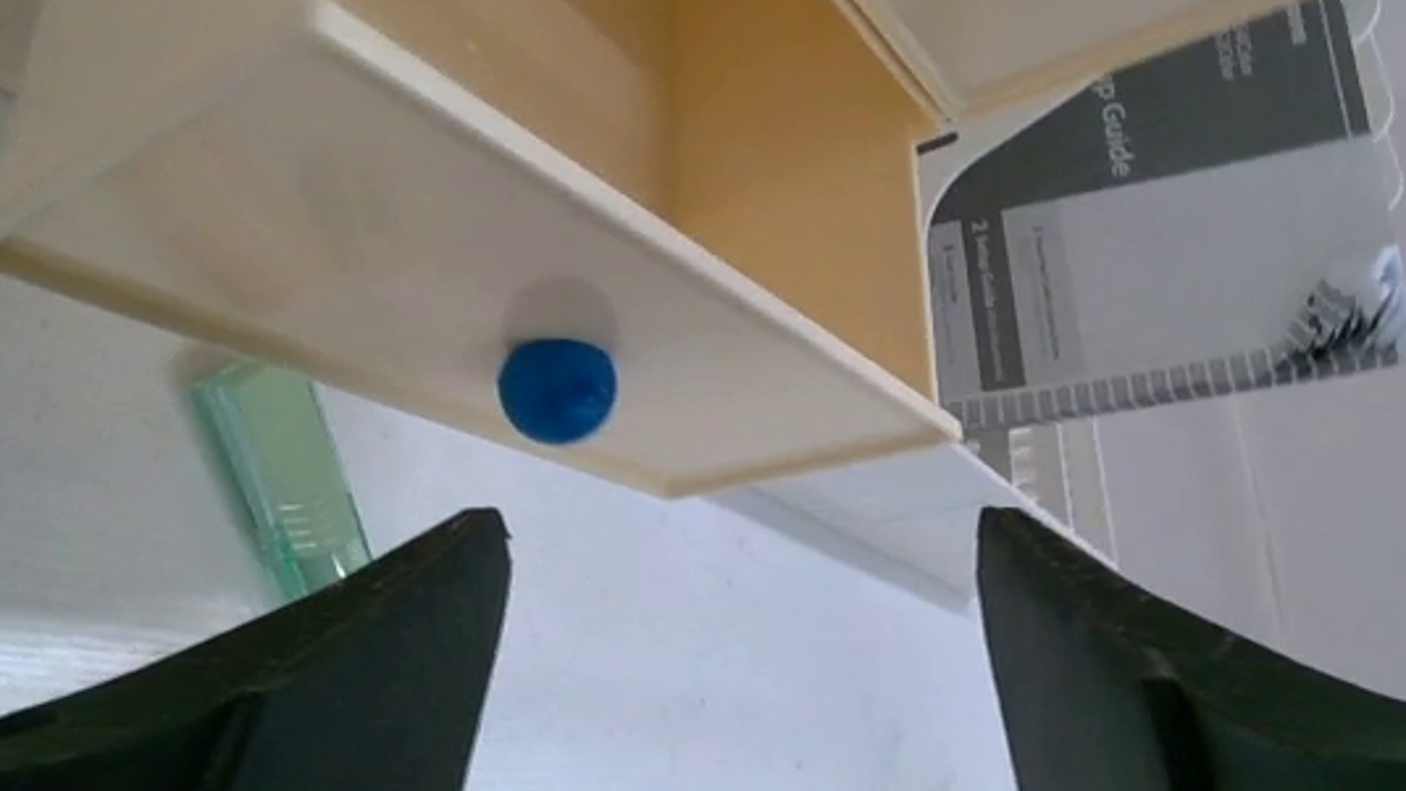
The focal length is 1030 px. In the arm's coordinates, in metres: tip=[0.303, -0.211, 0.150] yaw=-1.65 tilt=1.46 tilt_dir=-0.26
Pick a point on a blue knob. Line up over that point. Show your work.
Blue knob: at (553, 382)
Going straight down, the gripper lands at: (179, 660)
Gap right in the image ≈ -0.015 m (measured in the arm's xy plane; from this camera angle, the point appears right of the landing spot)
Gap up in the image ≈ 0.025 m
Image right, in the arm's axes = (cos(yaw), sin(yaw)) = (cos(-1.65), sin(-1.65)) = (-0.079, -0.997)
Image up, in the arm's axes = (-sin(yaw), cos(yaw)) = (0.997, -0.079)
Move = gap right * image right + gap up * image up = -0.015 * (-0.079, -0.997) + 0.025 * (0.997, -0.079) = (0.026, 0.013) m
New position = tip + move = (0.303, -0.211) + (0.026, 0.013) = (0.329, -0.198) m
Length of the move = sqrt(0.026^2 + 0.013^2) = 0.029 m
Lined up already (within 0.02 m)? 0.029 >= 0.02, so no
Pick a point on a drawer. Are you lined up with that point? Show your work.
Drawer: at (427, 72)
Going straight down, the gripper lands at: (179, 660)
Gap right in the image ≈ -0.067 m (measured in the arm's xy plane; from this camera angle, the point appears right of the landing spot)
Gap up in the image ≈ 0.029 m
Image right, in the arm's axes = (cos(yaw), sin(yaw)) = (cos(-1.65), sin(-1.65)) = (-0.079, -0.997)
Image up, in the arm's axes = (-sin(yaw), cos(yaw)) = (0.997, -0.079)
Move = gap right * image right + gap up * image up = -0.067 * (-0.079, -0.997) + 0.029 * (0.997, -0.079) = (0.034, 0.065) m
New position = tip + move = (0.303, -0.211) + (0.034, 0.065) = (0.337, -0.146) m
Length of the move = sqrt(0.034^2 + 0.065^2) = 0.073 m
Lined up (within 0.02 m)? 0.073 >= 0.02, so no
